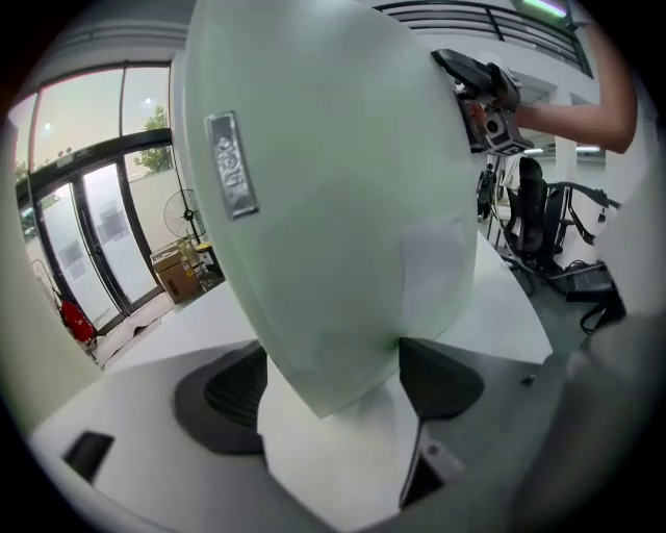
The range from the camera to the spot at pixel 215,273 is 7 ft.
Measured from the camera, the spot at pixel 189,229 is 7 ft away.
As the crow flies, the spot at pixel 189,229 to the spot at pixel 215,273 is 3 ft.
